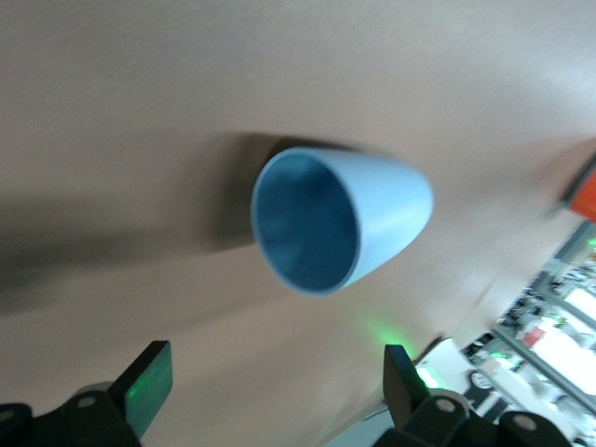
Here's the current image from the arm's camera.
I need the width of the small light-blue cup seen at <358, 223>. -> roughly 2.9 inches
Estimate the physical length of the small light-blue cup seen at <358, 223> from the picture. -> roughly 4.3 inches
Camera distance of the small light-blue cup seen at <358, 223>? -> roughly 6.7 inches
